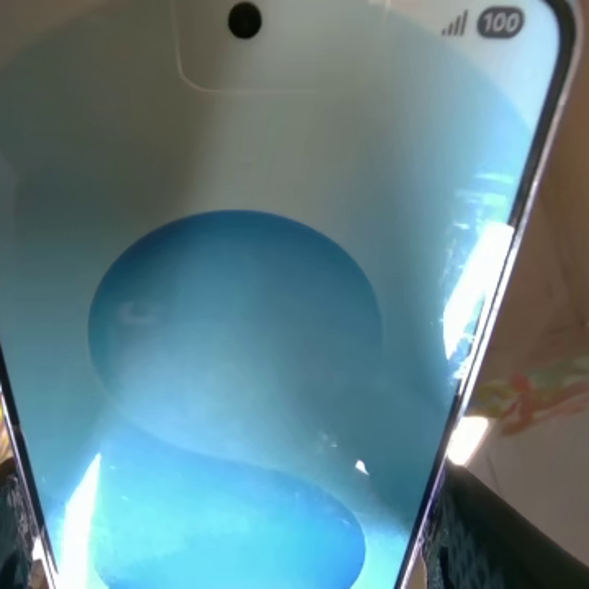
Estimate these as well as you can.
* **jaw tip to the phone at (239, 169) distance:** 5.9 cm
